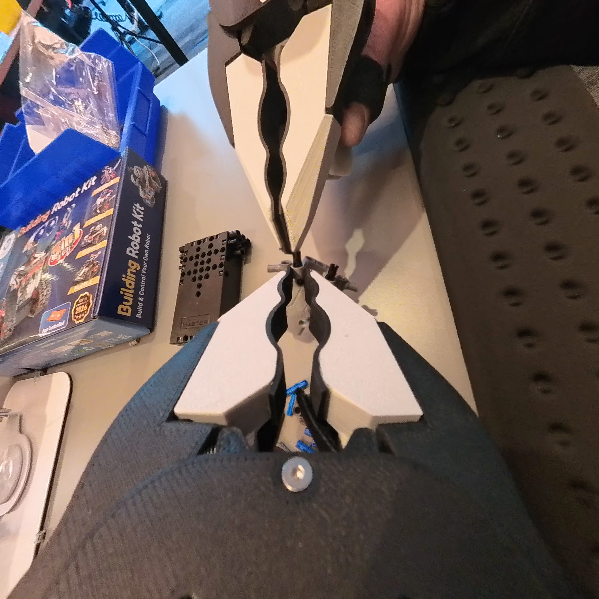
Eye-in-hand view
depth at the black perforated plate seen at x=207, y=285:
23 centimetres
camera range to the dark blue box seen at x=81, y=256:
27 centimetres
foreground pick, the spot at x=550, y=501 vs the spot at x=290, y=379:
the spot at x=550, y=501
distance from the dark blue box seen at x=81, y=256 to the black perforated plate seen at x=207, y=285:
16 centimetres
